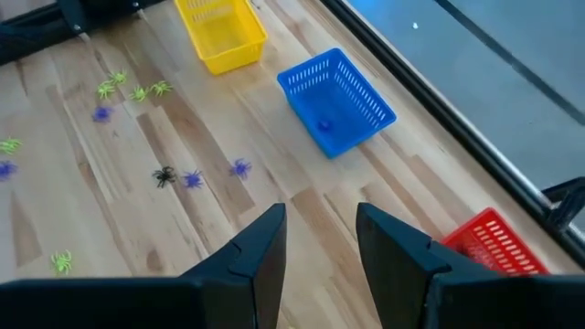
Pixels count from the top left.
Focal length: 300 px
What's the horizontal offset of the red basket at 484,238 from the tool tip in this view?
Options: 0.244 m right | 0.244 m left
0.244 m right
Where's the green spider at 59,259 relative to you, gripper frame, all three ways?
Options: 0.327 m right, 0.198 m up, 0.225 m forward | 0.327 m left, 0.198 m up, 0.225 m forward | 0.327 m left, 0.198 m down, 0.225 m forward | 0.327 m right, 0.198 m down, 0.225 m forward
0.327 m left, 0.198 m down, 0.225 m forward
Should the hand be moved left or right to match up with the small black spider trinket?
Options: left | right
left
How far left or right should I steer the arm to line up with the purple spider at 242,167?
Options: 0.094 m right | 0.094 m left
0.094 m left
up/down in my cam frame to face the red basket
Options: down | up
down
